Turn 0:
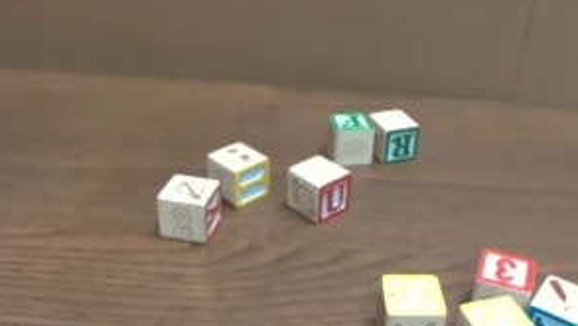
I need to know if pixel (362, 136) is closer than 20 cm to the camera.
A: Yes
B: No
B: No
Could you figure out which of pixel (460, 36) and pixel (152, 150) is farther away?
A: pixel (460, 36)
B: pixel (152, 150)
A: pixel (460, 36)
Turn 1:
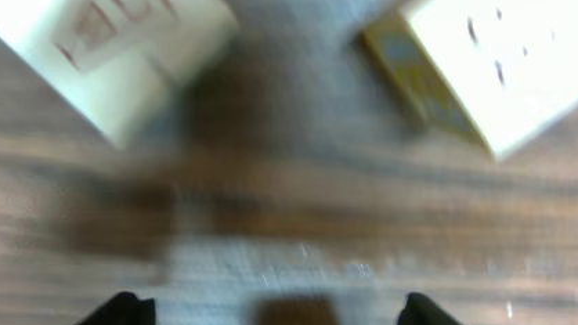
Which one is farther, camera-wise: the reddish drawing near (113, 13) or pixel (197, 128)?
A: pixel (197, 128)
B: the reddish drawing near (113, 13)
A: pixel (197, 128)
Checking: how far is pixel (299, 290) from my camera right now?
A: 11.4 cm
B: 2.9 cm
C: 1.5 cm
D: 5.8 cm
A: 11.4 cm
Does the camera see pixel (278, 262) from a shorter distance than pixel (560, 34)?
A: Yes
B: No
B: No
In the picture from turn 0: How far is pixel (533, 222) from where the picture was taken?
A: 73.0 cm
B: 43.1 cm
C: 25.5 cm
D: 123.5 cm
B: 43.1 cm
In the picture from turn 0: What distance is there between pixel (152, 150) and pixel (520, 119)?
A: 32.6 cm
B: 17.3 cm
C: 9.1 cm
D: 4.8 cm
A: 32.6 cm
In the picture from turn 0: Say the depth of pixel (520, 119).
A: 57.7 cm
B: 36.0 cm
A: 57.7 cm
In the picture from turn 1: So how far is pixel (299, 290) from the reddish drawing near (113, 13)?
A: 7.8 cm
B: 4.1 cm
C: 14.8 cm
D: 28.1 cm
A: 7.8 cm
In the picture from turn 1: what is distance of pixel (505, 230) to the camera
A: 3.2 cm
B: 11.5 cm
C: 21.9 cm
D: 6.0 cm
B: 11.5 cm
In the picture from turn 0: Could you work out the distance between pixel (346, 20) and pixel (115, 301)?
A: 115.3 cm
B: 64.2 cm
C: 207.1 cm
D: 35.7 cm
D: 35.7 cm
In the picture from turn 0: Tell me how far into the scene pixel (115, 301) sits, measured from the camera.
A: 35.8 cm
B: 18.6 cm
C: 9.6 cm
A: 35.8 cm
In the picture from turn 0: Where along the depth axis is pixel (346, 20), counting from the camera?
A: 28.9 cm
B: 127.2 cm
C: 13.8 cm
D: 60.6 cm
D: 60.6 cm
